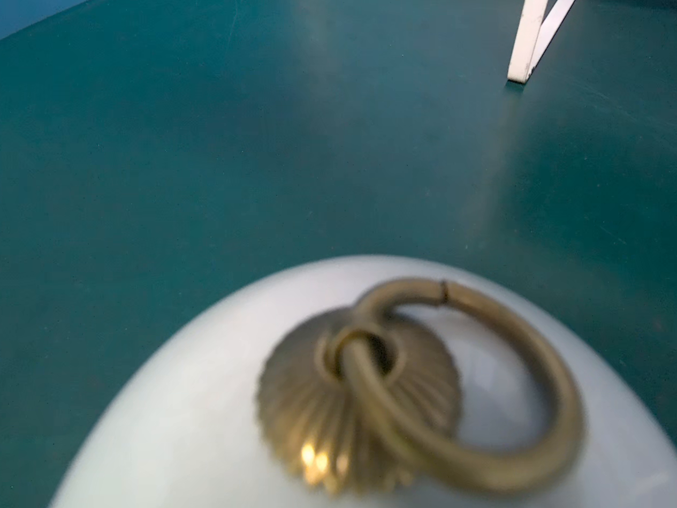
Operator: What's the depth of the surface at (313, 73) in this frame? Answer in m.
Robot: 0.283
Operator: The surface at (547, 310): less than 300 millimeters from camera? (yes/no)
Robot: Yes
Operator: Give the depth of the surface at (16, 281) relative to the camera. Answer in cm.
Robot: 18.9
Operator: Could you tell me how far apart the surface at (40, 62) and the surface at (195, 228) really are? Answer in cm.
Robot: 27.8
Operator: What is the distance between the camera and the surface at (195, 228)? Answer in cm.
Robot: 19.8
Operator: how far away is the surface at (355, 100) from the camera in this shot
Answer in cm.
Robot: 25.6
